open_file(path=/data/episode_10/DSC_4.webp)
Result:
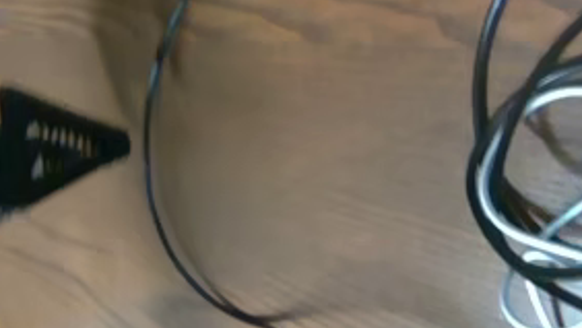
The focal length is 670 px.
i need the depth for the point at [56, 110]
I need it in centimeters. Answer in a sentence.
It's roughly 36 cm from the lens.

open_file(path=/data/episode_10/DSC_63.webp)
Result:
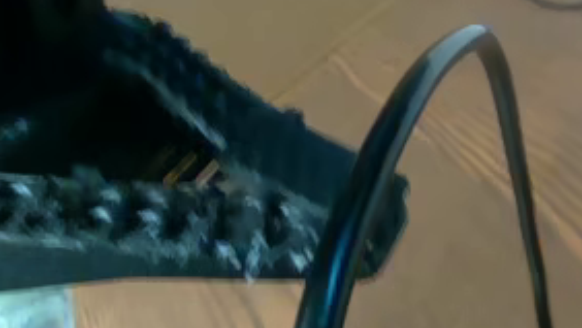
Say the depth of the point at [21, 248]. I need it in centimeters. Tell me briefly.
Depth: 9 cm.

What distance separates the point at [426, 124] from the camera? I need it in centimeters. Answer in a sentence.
It's roughly 68 cm from the lens.

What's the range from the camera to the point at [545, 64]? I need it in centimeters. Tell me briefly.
64 cm.

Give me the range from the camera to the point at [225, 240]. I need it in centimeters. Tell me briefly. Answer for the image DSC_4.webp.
Around 43 cm.

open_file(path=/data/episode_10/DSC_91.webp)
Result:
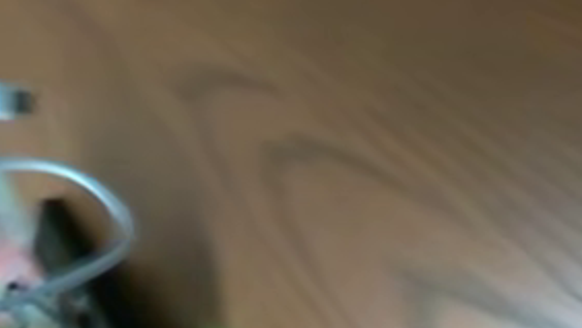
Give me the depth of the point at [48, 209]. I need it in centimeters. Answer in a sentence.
It's about 56 cm away.

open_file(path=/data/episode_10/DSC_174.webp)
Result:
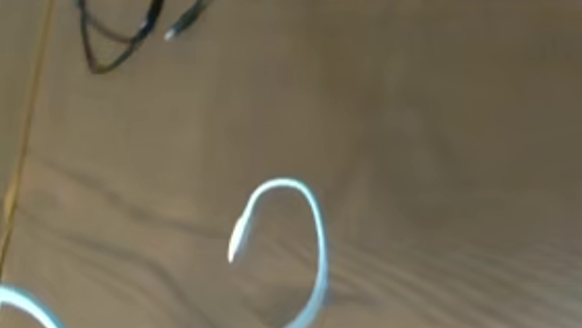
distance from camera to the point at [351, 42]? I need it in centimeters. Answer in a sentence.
The point at [351, 42] sits about 43 cm away.

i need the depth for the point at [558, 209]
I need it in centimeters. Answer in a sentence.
It's 32 cm away.

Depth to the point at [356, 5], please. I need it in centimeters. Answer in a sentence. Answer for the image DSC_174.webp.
The depth is 43 cm.

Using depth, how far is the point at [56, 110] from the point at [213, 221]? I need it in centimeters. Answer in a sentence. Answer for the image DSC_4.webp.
My estimate is 13 cm.

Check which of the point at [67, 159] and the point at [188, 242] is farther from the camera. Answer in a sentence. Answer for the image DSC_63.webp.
I think the point at [67, 159].

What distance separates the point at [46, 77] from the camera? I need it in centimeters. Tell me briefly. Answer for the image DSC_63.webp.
Somewhere near 12 cm.

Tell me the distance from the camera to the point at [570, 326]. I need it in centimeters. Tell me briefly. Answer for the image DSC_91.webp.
About 24 cm from the camera.

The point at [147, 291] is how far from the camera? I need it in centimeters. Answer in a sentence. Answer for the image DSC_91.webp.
It's 46 cm away.

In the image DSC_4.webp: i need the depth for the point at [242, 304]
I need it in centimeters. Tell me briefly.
Roughly 43 cm.

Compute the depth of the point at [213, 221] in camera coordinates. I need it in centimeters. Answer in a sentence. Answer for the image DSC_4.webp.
That's 43 cm.

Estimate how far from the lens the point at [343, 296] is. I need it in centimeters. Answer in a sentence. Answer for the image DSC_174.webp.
The camera is 40 cm from the point at [343, 296].

